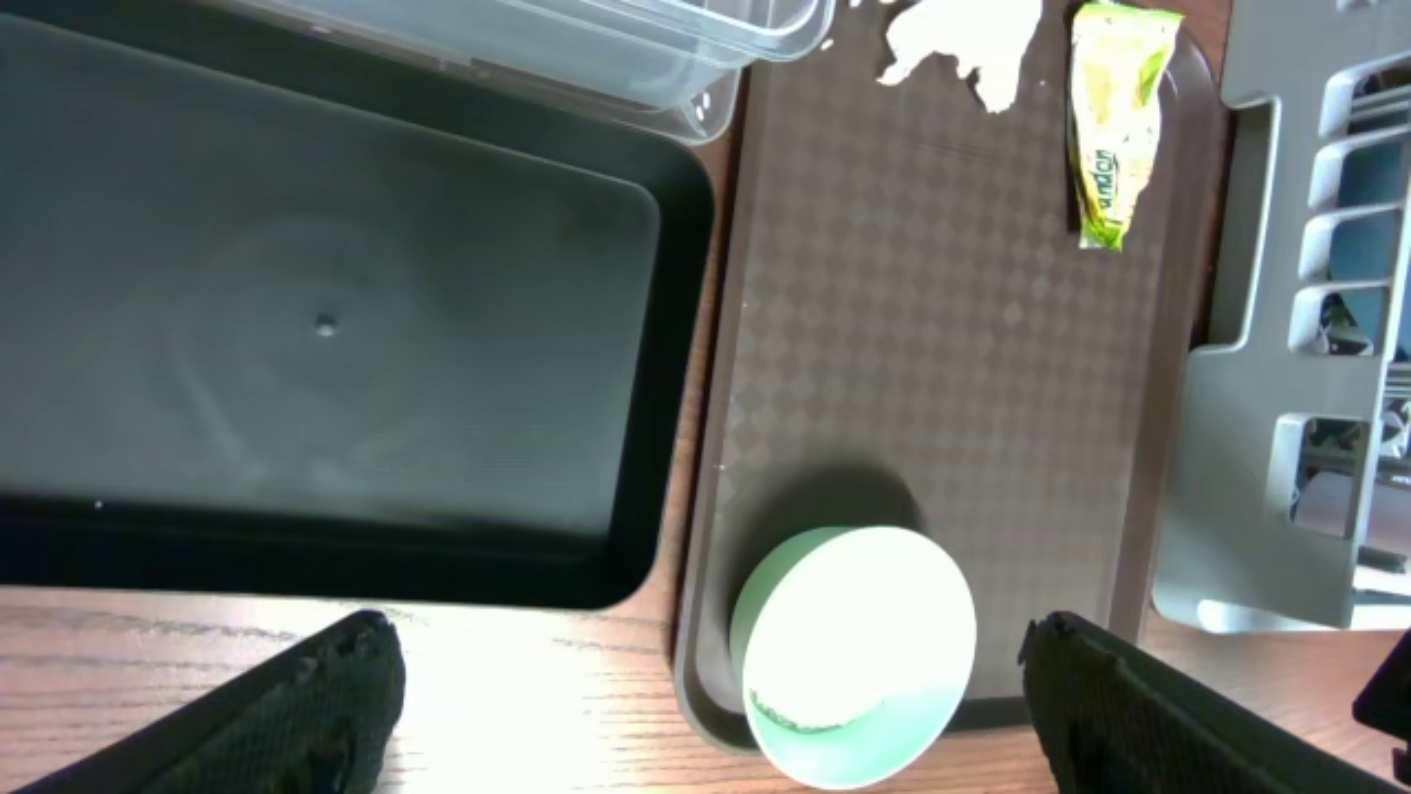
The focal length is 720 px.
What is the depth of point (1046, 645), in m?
0.09
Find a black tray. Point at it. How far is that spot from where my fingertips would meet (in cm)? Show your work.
Where the fingertips would meet: pixel (704, 651), depth ≈ 9.5 cm
Black tray: pixel (356, 263), depth ≈ 27.4 cm
Ahead = object depth - fingertip depth = 27.4 - 9.5 = 17.9 cm
Right of the fingertips ≈ -13.6 cm
Down from the fingertips ≈ -8.5 cm
Total distance = √(ahead² + right² + down²) = √(17.9² + (-13.6)² + (-8.5)²) = 24.0 cm
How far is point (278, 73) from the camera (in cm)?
25.5
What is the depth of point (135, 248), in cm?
24.9
